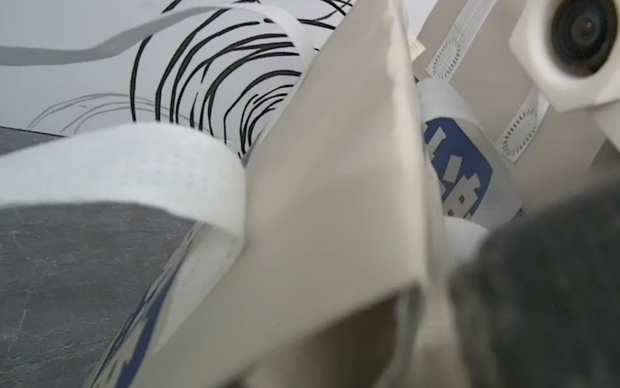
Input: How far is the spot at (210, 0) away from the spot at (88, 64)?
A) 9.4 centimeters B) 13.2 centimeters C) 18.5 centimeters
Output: B) 13.2 centimeters
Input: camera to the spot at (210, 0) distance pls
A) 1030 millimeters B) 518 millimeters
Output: B) 518 millimeters
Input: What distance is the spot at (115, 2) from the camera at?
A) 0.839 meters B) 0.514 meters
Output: B) 0.514 meters
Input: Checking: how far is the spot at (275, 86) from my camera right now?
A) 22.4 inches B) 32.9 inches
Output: A) 22.4 inches
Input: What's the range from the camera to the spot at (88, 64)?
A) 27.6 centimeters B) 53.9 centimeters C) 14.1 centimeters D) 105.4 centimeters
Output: B) 53.9 centimeters
